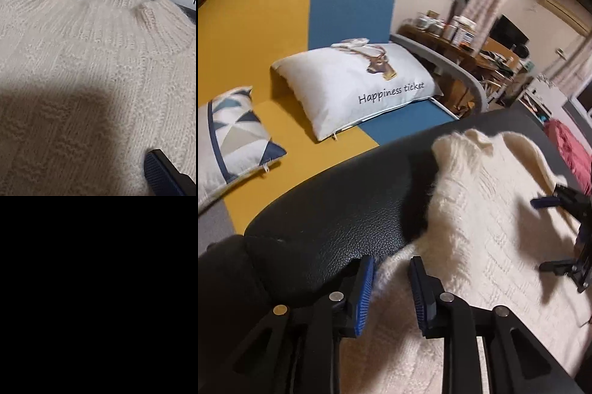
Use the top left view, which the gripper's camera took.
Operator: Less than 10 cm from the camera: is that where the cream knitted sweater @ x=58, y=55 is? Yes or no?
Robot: no
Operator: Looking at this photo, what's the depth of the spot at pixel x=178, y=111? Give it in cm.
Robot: roughly 13.0 cm
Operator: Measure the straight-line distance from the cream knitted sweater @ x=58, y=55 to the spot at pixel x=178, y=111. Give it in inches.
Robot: roughly 3.5 in
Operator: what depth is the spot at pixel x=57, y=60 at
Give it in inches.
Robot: roughly 5.6 in
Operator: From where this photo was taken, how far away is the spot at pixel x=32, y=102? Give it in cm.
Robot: roughly 12.6 cm
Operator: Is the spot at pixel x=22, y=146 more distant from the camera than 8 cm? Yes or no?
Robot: yes
